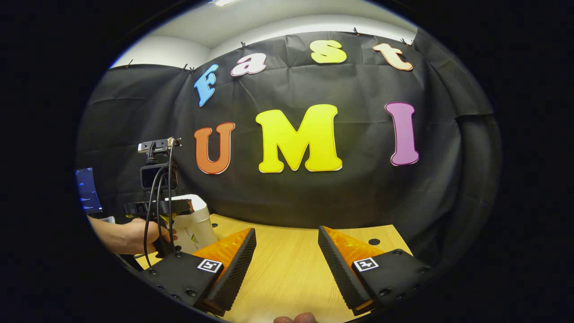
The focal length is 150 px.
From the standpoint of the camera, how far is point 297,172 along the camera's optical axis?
58.9 centimetres

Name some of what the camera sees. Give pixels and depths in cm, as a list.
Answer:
- bin (193, 224): 32.6 cm

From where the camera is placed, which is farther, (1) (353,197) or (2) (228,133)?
(2) (228,133)

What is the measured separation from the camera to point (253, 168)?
0.642 m

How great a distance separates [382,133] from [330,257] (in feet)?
1.837

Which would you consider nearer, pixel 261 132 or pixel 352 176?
pixel 352 176

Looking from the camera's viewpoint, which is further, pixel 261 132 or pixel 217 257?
pixel 261 132

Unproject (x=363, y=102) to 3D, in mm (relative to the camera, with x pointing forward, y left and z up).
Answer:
(483, -310, 295)

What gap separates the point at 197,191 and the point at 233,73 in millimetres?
845

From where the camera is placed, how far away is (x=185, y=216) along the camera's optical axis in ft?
1.016

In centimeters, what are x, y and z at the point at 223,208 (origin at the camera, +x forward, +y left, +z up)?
(73.9, 37.9, -28.3)

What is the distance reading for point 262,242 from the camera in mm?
560

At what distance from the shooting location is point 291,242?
564mm

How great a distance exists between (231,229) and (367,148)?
0.785 meters

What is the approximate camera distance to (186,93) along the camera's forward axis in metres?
0.725

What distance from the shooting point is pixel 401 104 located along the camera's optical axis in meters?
0.426

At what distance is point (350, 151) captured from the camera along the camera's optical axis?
0.521 metres

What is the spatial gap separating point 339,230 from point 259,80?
955mm
